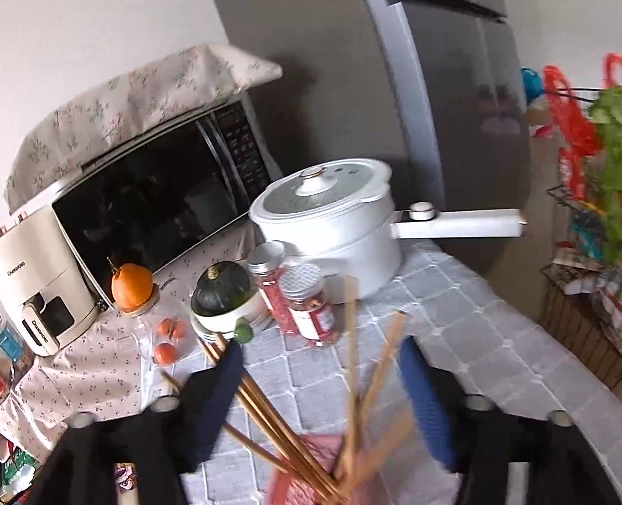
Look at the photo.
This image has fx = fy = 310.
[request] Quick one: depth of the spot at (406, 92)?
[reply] 49.6 cm.
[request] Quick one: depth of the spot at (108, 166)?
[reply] 46.1 cm.
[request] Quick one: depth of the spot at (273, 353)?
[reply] 46.1 cm.
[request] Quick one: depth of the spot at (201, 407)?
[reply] 7.7 cm.
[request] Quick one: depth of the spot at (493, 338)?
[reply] 34.2 cm.
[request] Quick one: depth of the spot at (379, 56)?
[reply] 48.7 cm.
